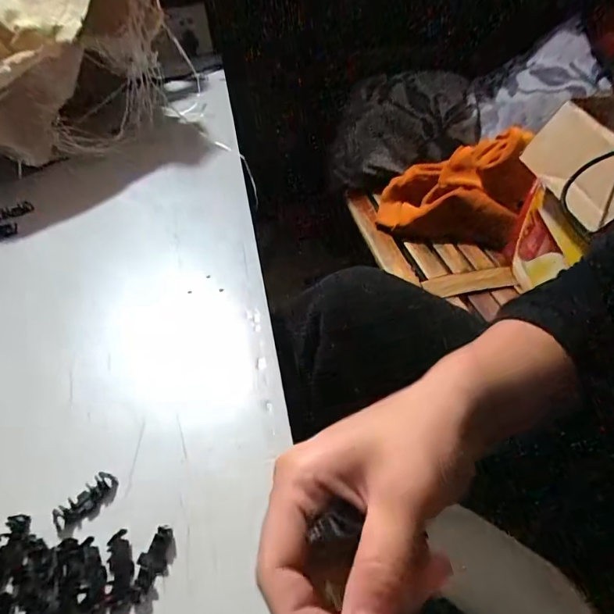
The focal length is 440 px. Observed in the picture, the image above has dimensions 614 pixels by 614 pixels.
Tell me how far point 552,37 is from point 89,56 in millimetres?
917

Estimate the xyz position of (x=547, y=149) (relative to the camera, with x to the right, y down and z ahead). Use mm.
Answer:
(333, -218, 605)

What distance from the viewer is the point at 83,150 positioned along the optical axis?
55.7cm

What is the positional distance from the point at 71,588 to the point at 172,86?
30.98 inches

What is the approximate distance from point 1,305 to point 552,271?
0.706m

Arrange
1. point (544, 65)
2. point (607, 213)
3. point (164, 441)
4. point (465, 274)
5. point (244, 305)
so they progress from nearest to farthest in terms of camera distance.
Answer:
point (164, 441) → point (244, 305) → point (607, 213) → point (465, 274) → point (544, 65)

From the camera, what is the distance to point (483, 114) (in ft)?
3.055

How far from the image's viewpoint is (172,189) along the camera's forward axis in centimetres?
52.3

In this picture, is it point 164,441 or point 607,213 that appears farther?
point 607,213

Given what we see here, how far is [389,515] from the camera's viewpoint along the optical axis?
15.8cm

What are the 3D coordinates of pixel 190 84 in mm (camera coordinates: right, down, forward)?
(-212, -403, 794)

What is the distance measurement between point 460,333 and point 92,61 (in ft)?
1.891

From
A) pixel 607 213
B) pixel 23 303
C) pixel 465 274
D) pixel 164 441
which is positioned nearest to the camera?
pixel 164 441

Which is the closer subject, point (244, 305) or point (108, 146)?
point (244, 305)

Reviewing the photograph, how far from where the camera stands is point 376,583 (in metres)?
0.146

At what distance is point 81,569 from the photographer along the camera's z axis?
220 millimetres

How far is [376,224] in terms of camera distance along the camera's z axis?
853 millimetres

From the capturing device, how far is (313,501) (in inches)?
6.67

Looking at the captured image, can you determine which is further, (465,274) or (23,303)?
(465,274)

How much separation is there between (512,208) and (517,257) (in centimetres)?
15.4

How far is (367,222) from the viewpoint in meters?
0.860

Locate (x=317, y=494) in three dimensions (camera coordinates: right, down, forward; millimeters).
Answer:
(4, 73, 170)

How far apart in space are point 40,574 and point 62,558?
0.035 ft
